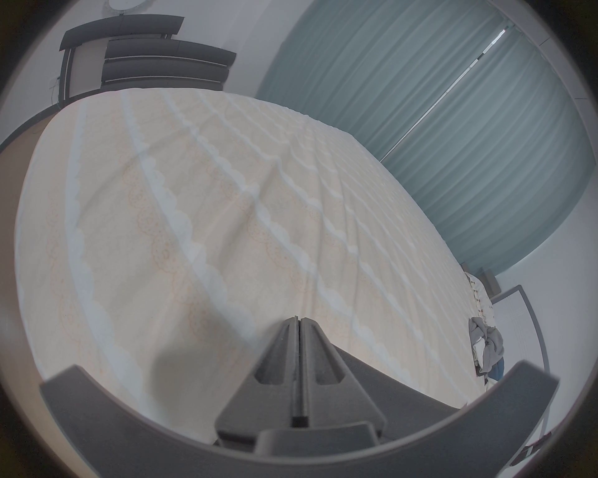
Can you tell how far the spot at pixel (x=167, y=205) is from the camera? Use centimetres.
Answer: ~10.5 centimetres
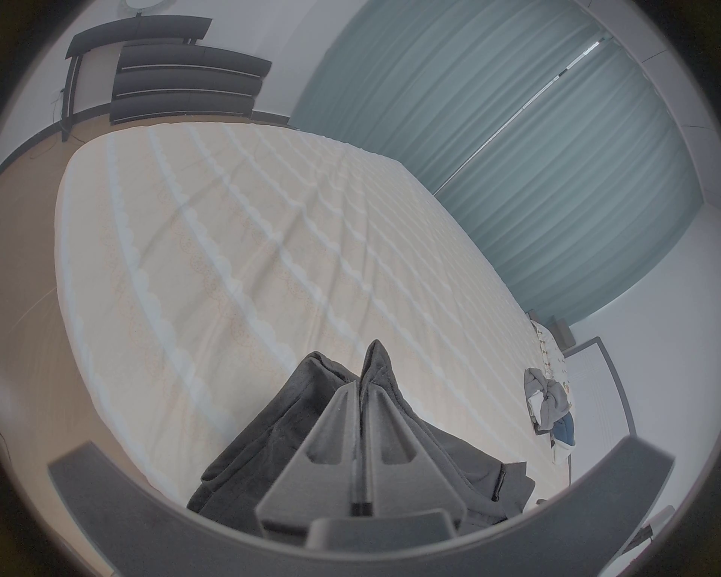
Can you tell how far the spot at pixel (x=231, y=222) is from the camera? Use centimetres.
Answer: ~20.4 centimetres
